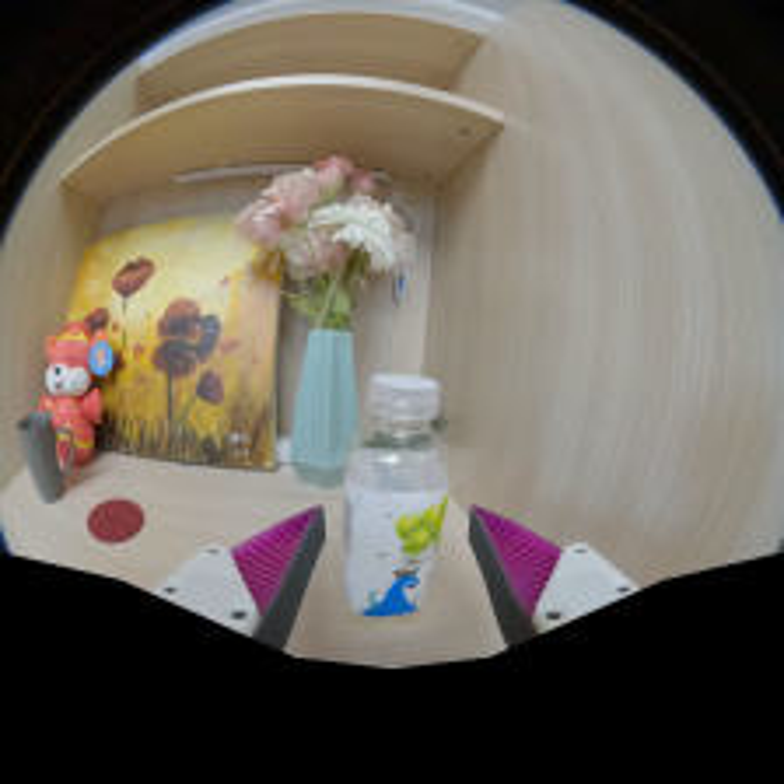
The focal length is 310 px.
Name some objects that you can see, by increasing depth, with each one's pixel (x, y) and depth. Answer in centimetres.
clear plastic bottle: [397, 470]; 15.8 cm
pink and white flowers: [330, 229]; 31.1 cm
light blue vase: [327, 393]; 35.3 cm
yellow flower painting: [187, 309]; 37.1 cm

